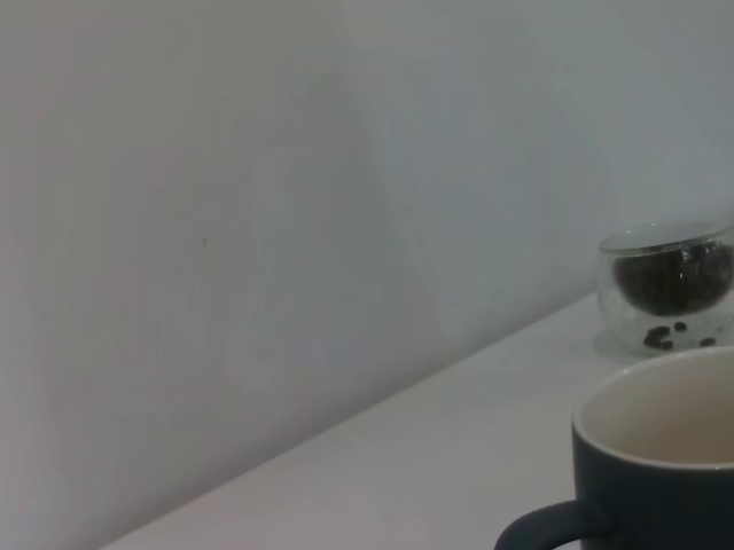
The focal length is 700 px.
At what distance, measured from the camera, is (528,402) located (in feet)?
1.54

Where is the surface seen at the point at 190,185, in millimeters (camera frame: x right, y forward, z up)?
(-106, 443, 59)

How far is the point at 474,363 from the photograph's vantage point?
56.5cm

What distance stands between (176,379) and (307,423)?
0.11 meters

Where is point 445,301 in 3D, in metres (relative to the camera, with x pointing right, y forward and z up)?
(0.071, 0.571, -0.020)

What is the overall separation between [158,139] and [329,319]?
0.17 metres

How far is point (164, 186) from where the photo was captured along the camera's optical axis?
0.43 meters

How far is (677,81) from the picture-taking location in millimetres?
719

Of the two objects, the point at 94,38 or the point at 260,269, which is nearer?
the point at 94,38

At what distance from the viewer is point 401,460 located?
44.3cm

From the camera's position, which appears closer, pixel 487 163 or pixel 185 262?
pixel 185 262

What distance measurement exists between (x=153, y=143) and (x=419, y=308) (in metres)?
0.24

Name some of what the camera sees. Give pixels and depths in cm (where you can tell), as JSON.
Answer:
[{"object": "glass", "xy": [670, 288]}, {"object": "pale wall", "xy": [287, 172], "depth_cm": 48.0}]

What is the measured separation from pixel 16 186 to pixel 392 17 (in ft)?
0.95

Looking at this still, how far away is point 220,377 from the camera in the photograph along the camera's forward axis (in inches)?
18.32

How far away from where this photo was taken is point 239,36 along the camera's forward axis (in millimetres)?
454

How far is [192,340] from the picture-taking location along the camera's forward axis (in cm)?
45.2

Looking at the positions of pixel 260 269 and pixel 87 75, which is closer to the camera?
pixel 87 75
